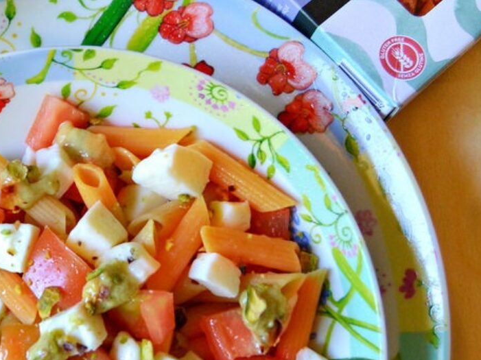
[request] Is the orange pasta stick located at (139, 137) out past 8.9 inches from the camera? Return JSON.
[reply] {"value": true}
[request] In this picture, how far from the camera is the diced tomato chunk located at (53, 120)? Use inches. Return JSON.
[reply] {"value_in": 16.6}
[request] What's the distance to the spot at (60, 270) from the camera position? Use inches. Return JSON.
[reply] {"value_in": 15.9}
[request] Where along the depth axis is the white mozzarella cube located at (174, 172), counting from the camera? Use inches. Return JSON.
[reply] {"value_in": 15.6}
